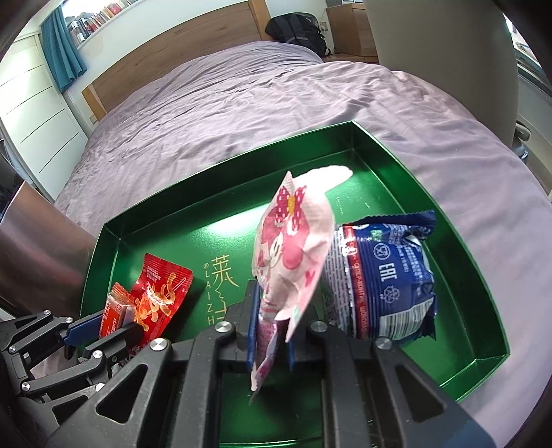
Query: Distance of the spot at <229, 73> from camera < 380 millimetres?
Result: no
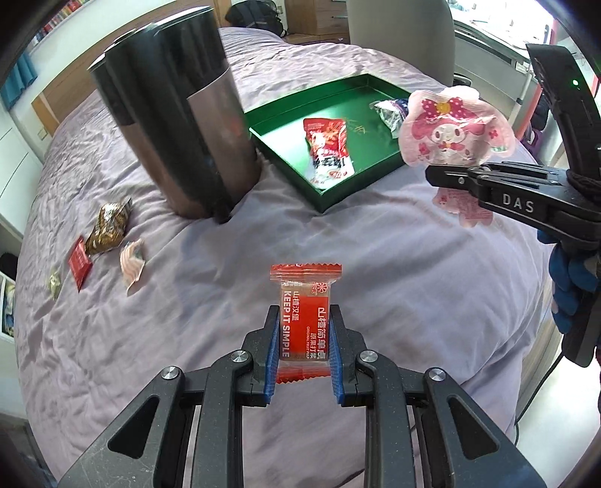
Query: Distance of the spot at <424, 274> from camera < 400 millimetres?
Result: yes
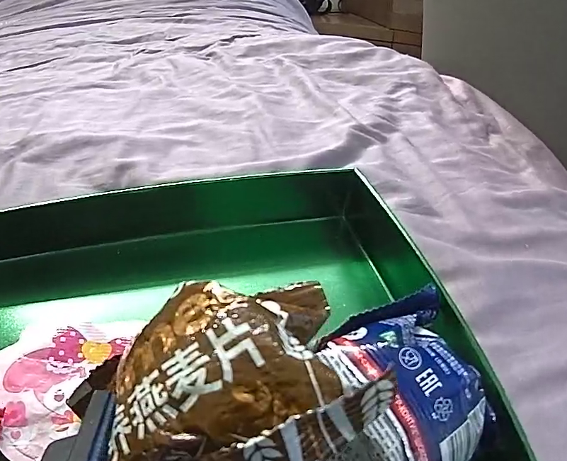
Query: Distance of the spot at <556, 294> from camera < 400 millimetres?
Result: yes
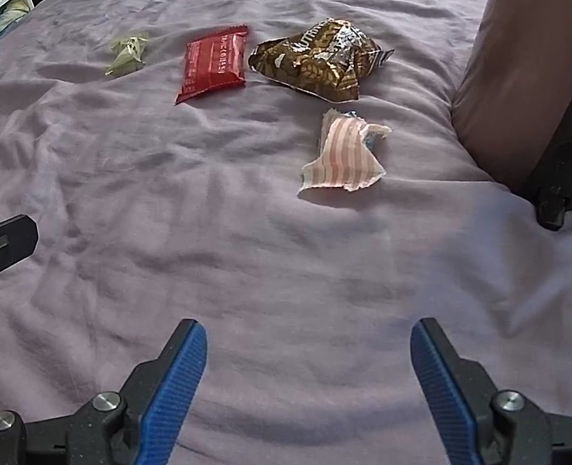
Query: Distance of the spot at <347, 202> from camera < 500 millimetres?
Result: yes
